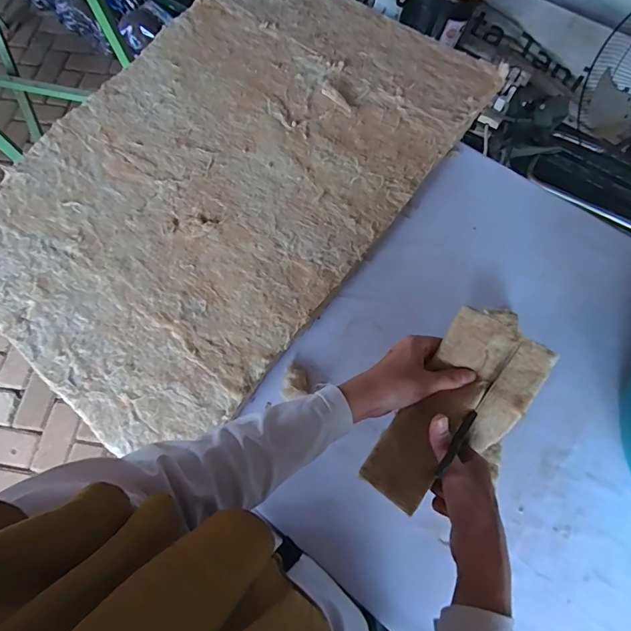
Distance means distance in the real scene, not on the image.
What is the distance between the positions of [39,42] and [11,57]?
151mm

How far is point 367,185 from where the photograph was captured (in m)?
0.594

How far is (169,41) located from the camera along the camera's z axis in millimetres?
690

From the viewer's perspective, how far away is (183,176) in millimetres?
614

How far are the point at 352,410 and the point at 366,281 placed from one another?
0.767 ft

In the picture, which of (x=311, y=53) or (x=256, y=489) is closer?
(x=256, y=489)

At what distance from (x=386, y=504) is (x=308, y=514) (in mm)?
92

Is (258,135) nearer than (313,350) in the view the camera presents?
No

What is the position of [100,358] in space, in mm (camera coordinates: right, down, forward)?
(-274, 52, 542)

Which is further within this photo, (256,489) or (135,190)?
(135,190)

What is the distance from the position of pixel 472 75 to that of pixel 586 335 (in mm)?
455

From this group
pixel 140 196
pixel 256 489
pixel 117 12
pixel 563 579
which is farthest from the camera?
pixel 117 12

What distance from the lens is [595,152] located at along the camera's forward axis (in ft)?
3.593

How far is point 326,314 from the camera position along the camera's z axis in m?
0.577

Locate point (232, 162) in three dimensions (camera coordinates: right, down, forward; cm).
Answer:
(-12.7, -23.7, 61.7)

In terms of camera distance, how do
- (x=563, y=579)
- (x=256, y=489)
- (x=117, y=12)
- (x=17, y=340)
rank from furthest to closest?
(x=117, y=12)
(x=17, y=340)
(x=563, y=579)
(x=256, y=489)

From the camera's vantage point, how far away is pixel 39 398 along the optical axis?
1.302 meters

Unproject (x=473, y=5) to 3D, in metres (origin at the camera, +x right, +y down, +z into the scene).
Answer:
(0.451, -0.889, 1.092)

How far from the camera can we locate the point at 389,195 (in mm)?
587

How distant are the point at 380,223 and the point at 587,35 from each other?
3.829ft

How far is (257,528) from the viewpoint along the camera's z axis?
0.325 meters

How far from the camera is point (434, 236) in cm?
60.2

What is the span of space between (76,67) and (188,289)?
6.624 feet
